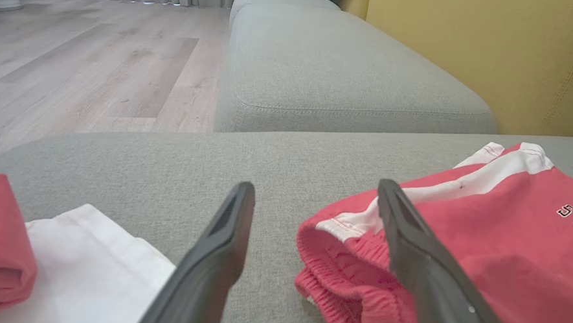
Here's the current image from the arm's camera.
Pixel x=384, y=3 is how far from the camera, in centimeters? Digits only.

127.2

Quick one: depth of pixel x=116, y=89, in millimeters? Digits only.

1391

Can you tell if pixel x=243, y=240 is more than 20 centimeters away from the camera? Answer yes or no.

No.

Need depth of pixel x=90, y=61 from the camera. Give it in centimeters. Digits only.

165.8

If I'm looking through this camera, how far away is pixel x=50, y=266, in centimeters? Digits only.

19.8

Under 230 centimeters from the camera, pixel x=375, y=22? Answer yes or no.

Yes.

